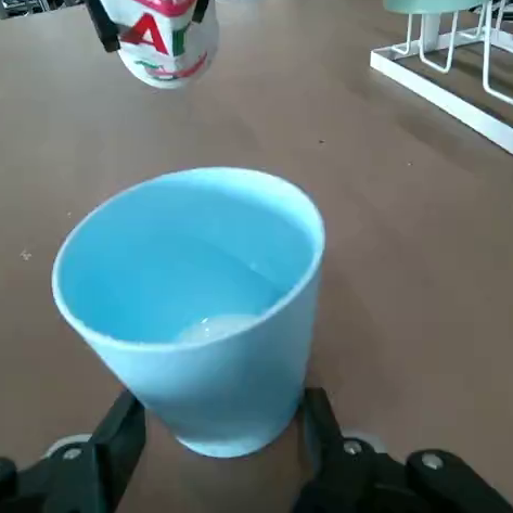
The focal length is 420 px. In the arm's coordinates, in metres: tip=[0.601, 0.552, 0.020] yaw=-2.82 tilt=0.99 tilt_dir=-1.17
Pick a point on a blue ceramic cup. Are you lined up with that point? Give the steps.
Blue ceramic cup: pixel (191, 303)
Going straight down, the gripper lands at: (232, 419)
Gap right in the picture ~ -0.013 m
Gap up in the picture ~ 0.035 m
Picture right, in the arm's axes = (cos(yaw), sin(yaw)) = (cos(-2.82), sin(-2.82)) = (-0.949, -0.316)
Picture up, in the arm's axes = (-sin(yaw), cos(yaw)) = (0.316, -0.949)
Move = gap right * picture right + gap up * picture up = -0.013 * (-0.949, -0.316) + 0.035 * (0.316, -0.949) = (0.023, -0.029) m
Goal = tip + move = (0.601, 0.552) + (0.023, -0.029) = (0.624, 0.523) m
Length of the move = sqrt(0.023**2 + (-0.029)**2) = 0.037 m
Lined up (within 0.02 m)? 0.037 >= 0.02, so no
